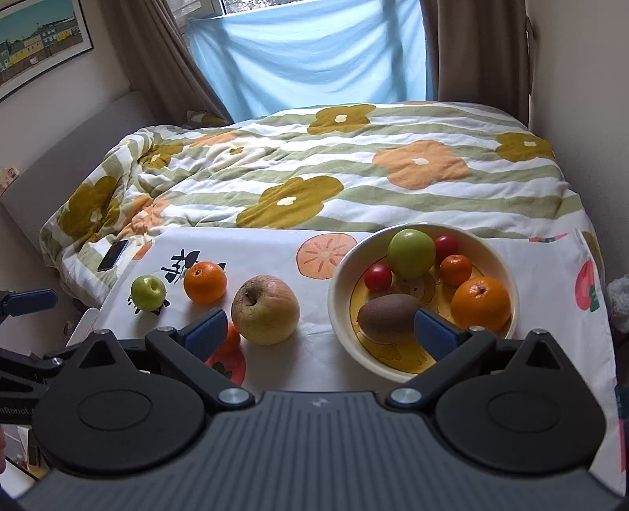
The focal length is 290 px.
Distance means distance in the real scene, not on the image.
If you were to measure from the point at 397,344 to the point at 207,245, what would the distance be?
13.17 inches

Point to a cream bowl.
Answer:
(397,367)

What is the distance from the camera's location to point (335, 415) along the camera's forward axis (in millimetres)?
52

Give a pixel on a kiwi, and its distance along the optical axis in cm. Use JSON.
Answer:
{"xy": [387, 316], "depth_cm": 26.1}

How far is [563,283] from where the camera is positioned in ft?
0.857

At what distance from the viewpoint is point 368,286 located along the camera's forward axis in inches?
12.43

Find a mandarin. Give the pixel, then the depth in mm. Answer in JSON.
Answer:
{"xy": [455, 269], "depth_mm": 289}

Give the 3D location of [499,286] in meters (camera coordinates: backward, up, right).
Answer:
(-0.235, -0.042, 0.170)

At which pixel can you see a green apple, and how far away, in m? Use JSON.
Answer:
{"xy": [411, 252], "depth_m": 0.300}

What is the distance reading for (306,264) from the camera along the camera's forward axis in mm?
383

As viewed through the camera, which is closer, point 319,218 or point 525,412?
point 525,412

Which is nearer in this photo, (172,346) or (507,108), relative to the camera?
(172,346)

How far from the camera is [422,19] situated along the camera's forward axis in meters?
1.082

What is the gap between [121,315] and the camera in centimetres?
37.8

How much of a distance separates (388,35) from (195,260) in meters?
1.421

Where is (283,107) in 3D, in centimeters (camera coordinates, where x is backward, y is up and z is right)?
(-157.3, 77.8, -19.9)

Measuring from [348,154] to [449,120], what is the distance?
43.7 cm

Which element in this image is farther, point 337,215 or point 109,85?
point 109,85

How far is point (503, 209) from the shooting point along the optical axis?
61.2cm

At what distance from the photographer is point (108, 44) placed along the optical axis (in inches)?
43.94

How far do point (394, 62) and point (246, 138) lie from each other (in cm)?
86.9
